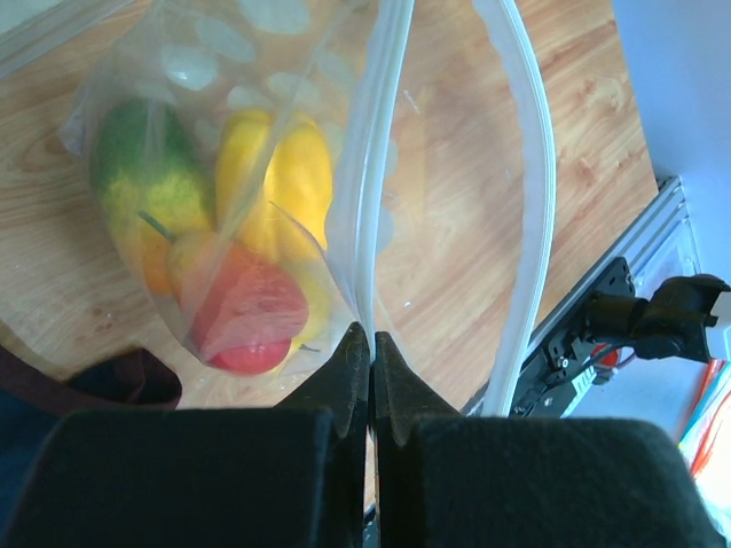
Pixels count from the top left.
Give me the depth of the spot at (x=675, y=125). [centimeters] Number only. 66.1
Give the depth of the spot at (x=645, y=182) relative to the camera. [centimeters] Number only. 65.1
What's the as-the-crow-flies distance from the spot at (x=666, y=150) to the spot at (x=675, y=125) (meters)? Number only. 0.044
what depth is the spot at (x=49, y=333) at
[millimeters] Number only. 276
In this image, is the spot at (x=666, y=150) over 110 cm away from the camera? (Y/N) N
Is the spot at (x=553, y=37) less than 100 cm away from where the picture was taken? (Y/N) Y
